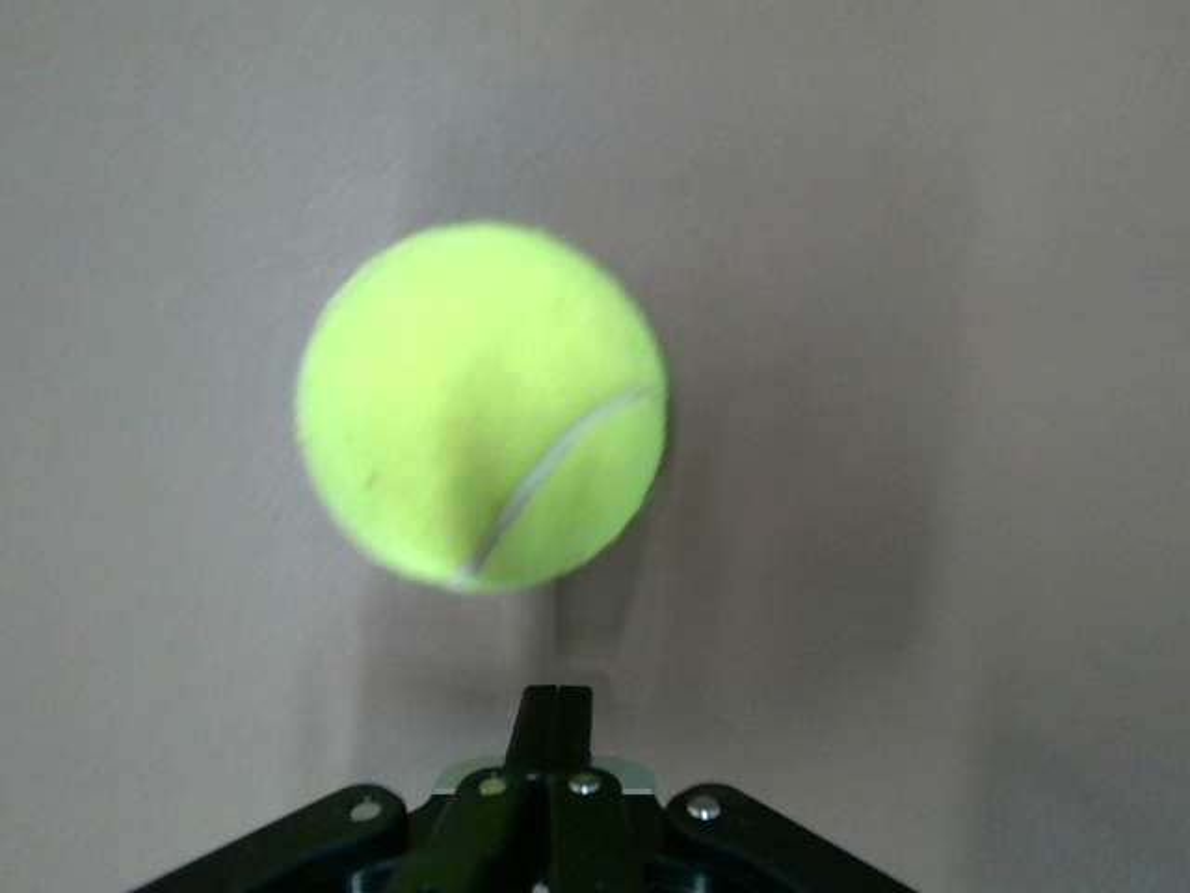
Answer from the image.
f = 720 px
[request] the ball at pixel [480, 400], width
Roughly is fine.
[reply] 7 cm
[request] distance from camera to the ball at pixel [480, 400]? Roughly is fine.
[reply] 12 cm
